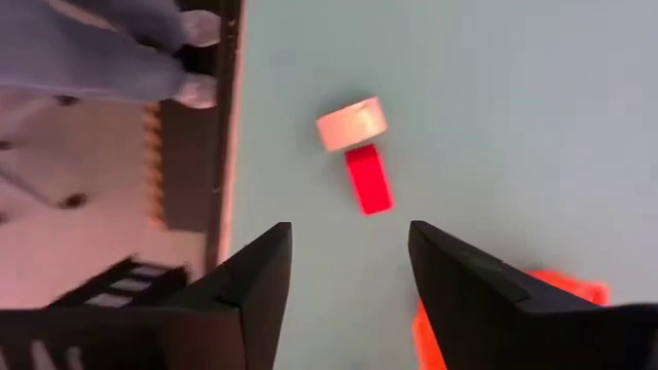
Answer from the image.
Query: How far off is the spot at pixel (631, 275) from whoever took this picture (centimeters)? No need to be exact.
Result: 31 cm
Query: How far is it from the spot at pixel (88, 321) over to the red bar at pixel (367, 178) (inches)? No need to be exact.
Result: 11 in
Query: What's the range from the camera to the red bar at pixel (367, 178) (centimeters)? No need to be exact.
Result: 30 cm
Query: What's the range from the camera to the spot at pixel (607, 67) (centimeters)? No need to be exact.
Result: 28 cm
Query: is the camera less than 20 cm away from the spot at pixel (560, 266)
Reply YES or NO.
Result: NO
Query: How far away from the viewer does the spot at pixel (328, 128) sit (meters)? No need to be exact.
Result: 0.28 m
